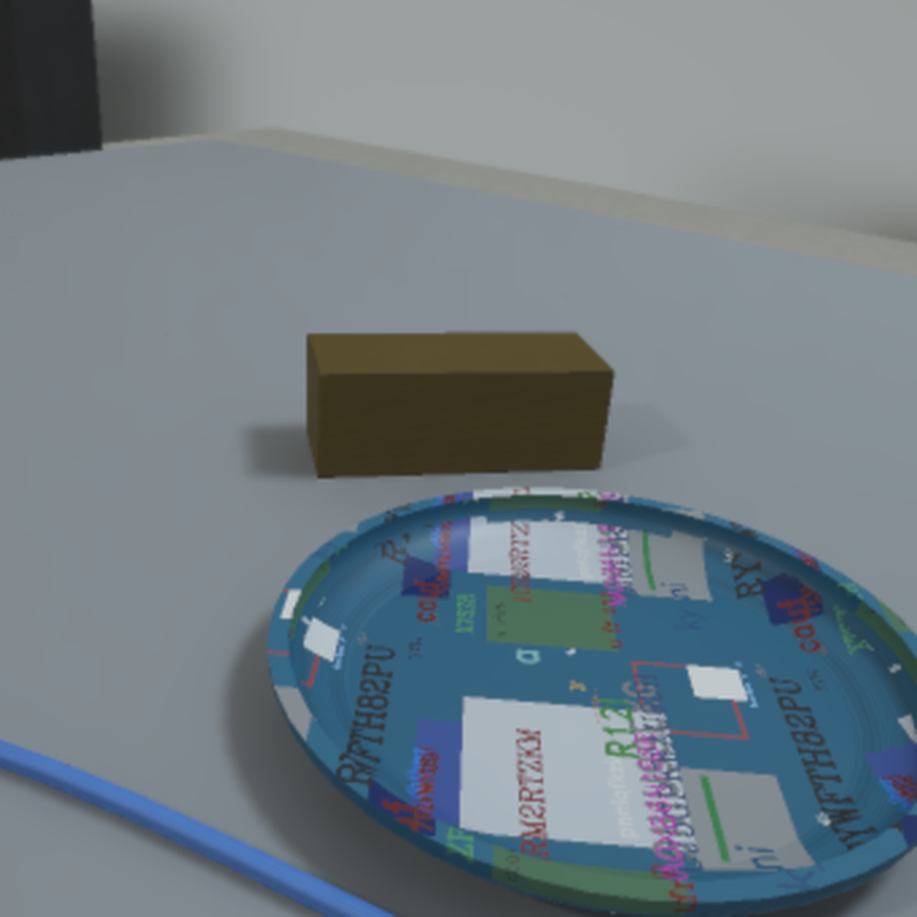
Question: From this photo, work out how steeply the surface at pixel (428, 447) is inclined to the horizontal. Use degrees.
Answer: 90°

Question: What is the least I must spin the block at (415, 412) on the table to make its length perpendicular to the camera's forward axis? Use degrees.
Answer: 13°

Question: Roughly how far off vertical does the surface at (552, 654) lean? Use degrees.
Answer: 90°

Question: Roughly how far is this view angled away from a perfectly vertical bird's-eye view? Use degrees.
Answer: 66°

